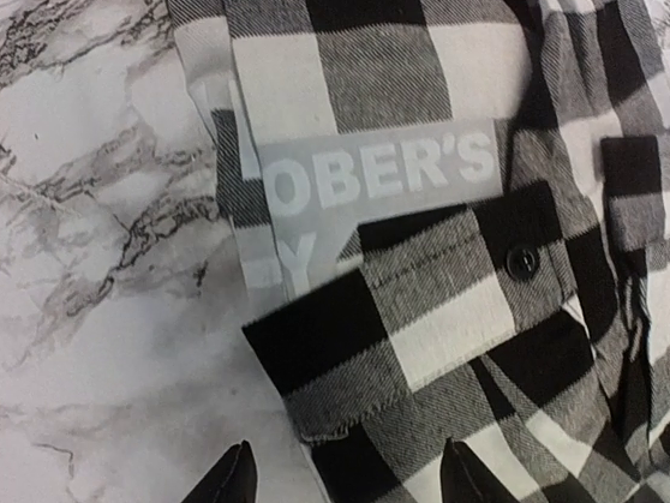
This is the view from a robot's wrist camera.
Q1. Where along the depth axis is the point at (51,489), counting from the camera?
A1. 4.2 inches

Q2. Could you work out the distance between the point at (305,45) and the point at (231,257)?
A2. 2.7 inches

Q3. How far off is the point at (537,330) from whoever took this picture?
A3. 4.8 inches

